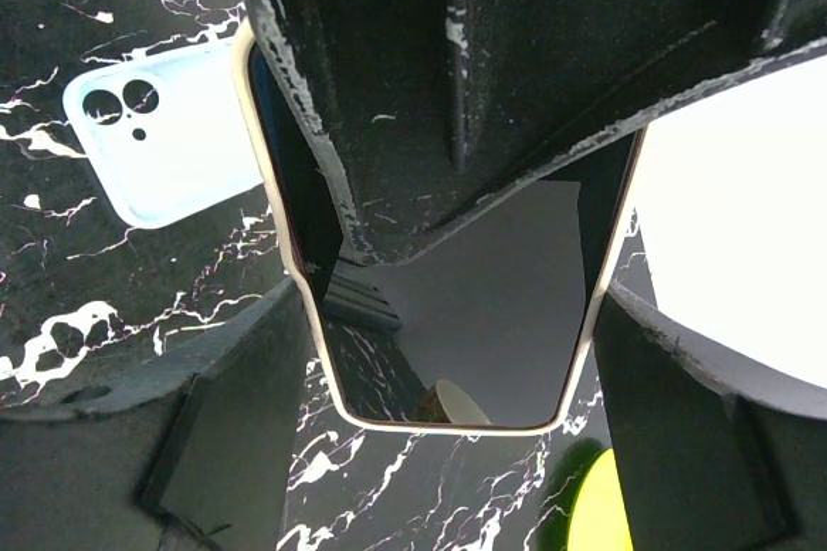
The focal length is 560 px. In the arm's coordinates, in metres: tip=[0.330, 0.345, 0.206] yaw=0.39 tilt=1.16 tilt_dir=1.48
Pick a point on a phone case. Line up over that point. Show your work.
Phone case: pixel (156, 121)
Spot straight below the gripper: (452, 288)
Offset right in the picture ≈ -0.017 m
Offset up in the picture ≈ 0.075 m
Picture right, in the arm's axes = (cos(yaw), sin(yaw)) = (cos(0.39), sin(0.39)) = (0.925, 0.380)
Picture up, in the arm's axes = (-sin(yaw), cos(yaw)) = (-0.380, 0.925)
Move = offset right * picture right + offset up * picture up = -0.017 * (0.925, 0.380) + 0.075 * (-0.380, 0.925) = (-0.044, 0.063) m
Goal = tip + move = (0.330, 0.345) + (-0.044, 0.063) = (0.286, 0.408) m
Length of the move = sqrt((-0.044)^2 + 0.063^2) = 0.077 m
Already lined up (within 0.02 m)? 0.077 >= 0.02, so no
